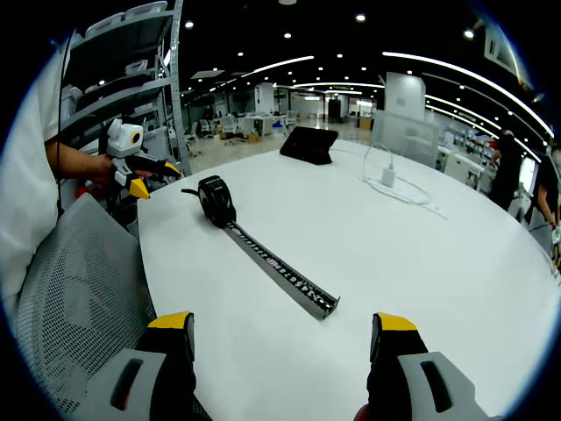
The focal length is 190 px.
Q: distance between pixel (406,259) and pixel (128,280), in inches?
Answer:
Best guess: 17.6 in.
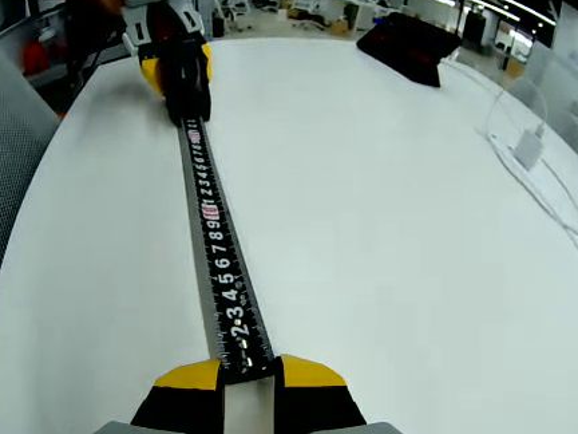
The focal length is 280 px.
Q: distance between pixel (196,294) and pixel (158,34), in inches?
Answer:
Best guess: 13.0 in.
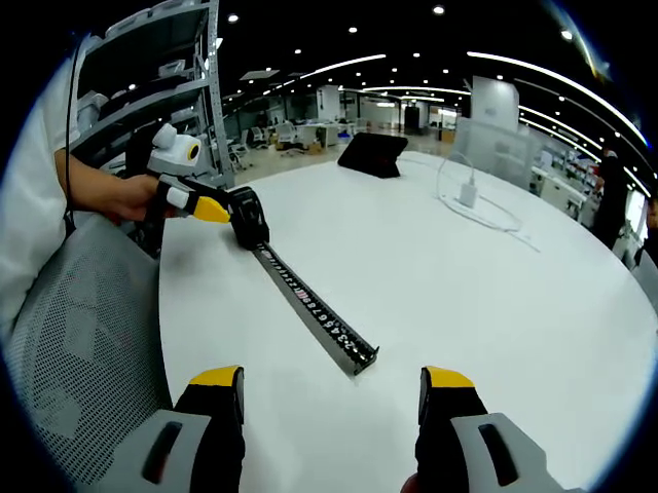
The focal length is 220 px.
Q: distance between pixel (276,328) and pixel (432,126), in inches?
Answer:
Best guess: 244.0 in.
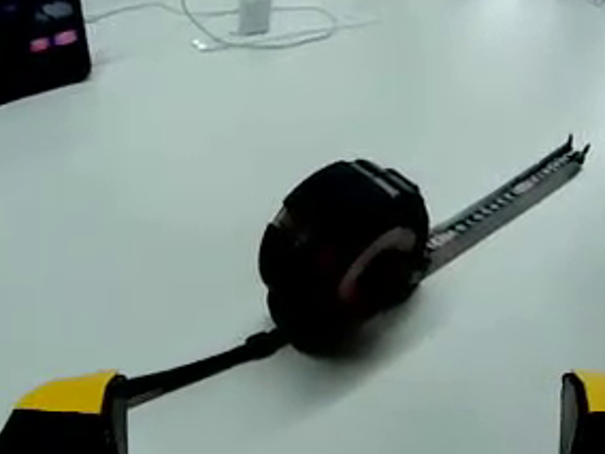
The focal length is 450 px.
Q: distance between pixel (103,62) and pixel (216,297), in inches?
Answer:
Best guess: 15.9 in.
